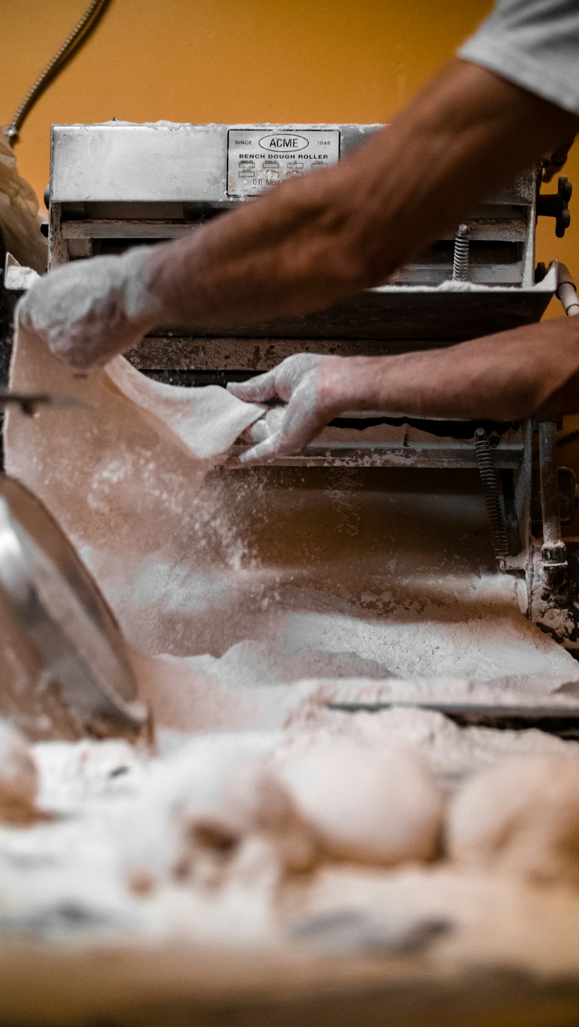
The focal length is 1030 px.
- direct distance the metal nameplate near (x=275, y=156)–the metal spring near (x=491, y=495): 15.4 inches
- the metal spring near (x=491, y=495) distance from viewpoint: 39.7 inches
- the metal nameplate near (x=275, y=156) distance from lens: 39.3 inches
- the dough ball near (x=367, y=802) depth (from camera): 20.4 inches
- distance camera to pixel (x=340, y=484): 44.5 inches
- distant one of pixel (x=44, y=369), pixel (x=211, y=432): Pixel (x=211, y=432)
